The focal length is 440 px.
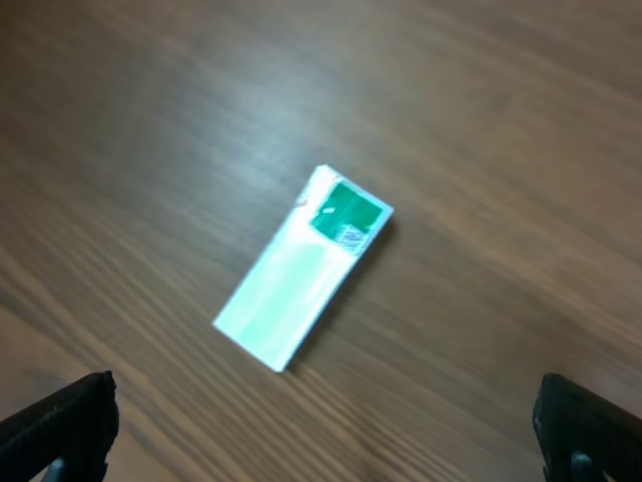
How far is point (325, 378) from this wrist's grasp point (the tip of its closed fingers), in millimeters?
195

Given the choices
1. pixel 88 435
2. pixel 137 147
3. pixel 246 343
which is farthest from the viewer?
pixel 137 147

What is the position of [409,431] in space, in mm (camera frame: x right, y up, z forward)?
(57, -121, 273)

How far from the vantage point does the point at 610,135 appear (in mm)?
275

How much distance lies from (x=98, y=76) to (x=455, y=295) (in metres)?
0.300

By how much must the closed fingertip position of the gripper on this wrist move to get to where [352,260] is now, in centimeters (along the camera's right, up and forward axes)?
(1.8, 2.2, 16.6)

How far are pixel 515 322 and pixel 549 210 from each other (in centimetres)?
7.4

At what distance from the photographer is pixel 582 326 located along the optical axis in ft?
0.870

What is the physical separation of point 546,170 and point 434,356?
141 millimetres

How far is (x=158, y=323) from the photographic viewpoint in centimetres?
30.0

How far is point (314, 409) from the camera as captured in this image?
28.2 centimetres

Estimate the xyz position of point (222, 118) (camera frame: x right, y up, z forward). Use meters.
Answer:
(-0.069, 0.087, 0.309)

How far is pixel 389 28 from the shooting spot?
301 millimetres

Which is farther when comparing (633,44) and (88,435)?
(633,44)

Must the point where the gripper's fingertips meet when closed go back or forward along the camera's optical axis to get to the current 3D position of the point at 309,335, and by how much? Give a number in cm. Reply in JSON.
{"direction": "forward", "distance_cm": 19.1}

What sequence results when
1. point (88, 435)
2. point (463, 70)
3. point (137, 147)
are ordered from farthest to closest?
point (137, 147), point (463, 70), point (88, 435)

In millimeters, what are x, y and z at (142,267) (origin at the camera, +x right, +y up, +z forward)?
(-125, -18, 306)

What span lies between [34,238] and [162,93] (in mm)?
142

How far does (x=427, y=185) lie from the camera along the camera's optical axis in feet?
0.939

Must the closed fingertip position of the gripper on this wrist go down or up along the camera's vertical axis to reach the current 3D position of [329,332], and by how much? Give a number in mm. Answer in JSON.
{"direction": "down", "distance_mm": 26}

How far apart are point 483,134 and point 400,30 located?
9.3 centimetres

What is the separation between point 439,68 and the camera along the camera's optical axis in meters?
0.294

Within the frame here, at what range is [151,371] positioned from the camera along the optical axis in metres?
0.298

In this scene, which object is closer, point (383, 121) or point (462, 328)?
point (462, 328)

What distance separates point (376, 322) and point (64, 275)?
22.3 centimetres

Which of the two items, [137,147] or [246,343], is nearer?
[246,343]

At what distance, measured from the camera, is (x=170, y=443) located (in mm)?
292
